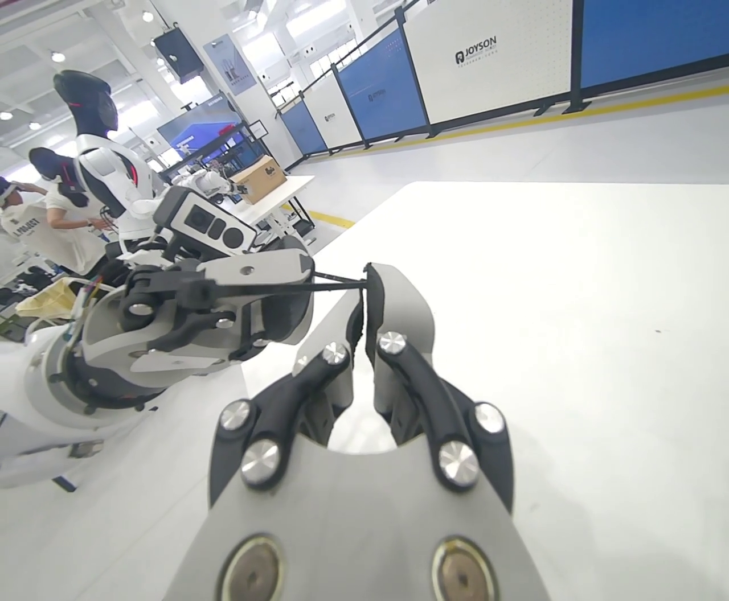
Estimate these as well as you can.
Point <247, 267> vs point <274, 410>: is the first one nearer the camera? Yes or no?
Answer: No
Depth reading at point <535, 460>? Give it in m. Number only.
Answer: 0.200
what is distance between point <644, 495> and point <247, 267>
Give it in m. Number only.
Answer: 0.283
